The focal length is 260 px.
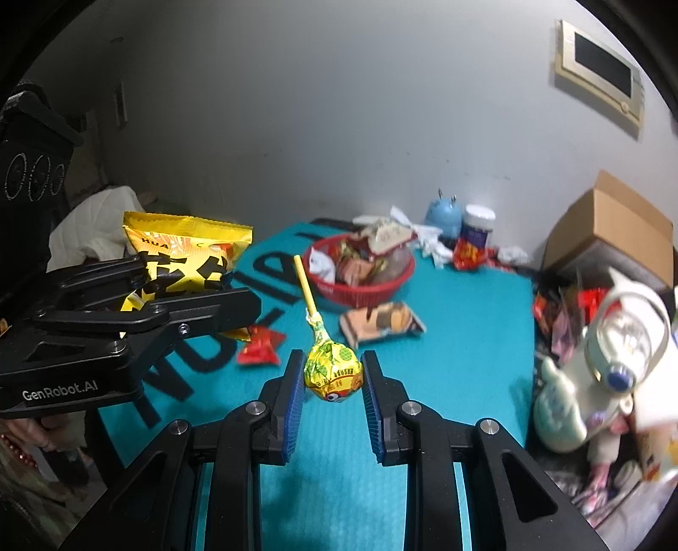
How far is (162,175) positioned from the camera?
116.8 centimetres

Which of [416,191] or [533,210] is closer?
[533,210]

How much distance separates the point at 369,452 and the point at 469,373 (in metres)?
0.15

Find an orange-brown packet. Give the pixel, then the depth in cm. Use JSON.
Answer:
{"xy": [381, 324], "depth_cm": 33.8}

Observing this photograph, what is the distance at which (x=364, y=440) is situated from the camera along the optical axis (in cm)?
23.2

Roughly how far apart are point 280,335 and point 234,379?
0.284 feet

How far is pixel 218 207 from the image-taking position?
1.02 m

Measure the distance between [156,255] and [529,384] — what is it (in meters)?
0.38

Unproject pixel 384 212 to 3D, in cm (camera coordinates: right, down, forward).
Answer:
(12.9, -19.8, 64.3)

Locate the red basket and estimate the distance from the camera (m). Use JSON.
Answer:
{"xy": [360, 292], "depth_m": 0.341}

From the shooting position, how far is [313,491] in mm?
190

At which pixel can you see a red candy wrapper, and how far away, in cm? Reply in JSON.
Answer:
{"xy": [258, 352], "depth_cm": 30.1}

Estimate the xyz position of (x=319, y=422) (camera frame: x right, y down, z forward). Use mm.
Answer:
(-15, 142, 253)

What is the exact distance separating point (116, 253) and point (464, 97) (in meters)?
1.00

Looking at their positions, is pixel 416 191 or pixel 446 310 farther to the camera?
pixel 416 191

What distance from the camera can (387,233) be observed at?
39.3cm

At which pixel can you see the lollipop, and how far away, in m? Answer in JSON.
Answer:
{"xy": [333, 373], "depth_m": 0.100}

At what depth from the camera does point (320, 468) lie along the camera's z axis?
0.687 feet

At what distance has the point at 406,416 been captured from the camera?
73mm

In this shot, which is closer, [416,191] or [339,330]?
[339,330]

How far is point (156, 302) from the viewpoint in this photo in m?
0.09
